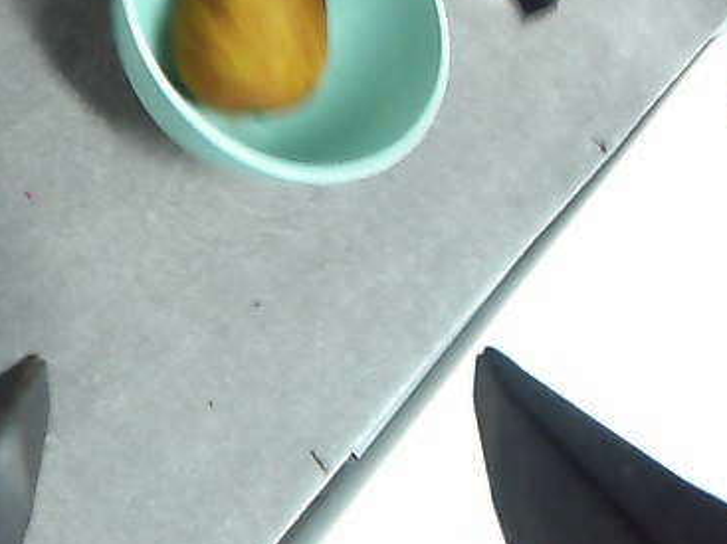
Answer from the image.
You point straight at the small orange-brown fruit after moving 5 mm left and 5 mm up.
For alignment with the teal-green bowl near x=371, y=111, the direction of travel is right.
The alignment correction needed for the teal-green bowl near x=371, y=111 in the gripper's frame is 41 mm right and 34 mm down.
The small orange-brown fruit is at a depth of 321 mm.
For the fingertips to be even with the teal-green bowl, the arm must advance 233 mm.
